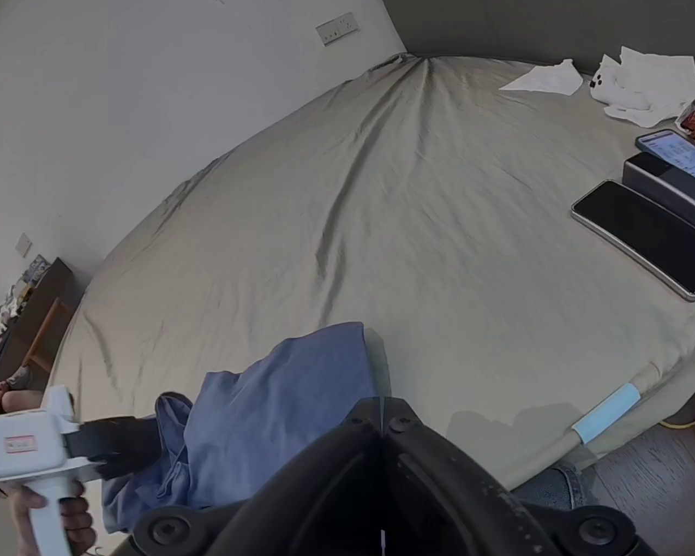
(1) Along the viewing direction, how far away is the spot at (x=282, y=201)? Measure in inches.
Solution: 23.3 inches
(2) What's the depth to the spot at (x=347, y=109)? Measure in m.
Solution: 0.861 metres
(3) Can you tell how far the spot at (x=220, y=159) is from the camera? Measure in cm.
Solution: 132.0 centimetres
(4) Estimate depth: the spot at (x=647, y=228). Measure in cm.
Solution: 18.9 centimetres
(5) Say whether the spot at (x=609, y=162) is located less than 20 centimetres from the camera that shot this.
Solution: no
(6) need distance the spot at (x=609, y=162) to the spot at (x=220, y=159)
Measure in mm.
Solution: 1461 millimetres
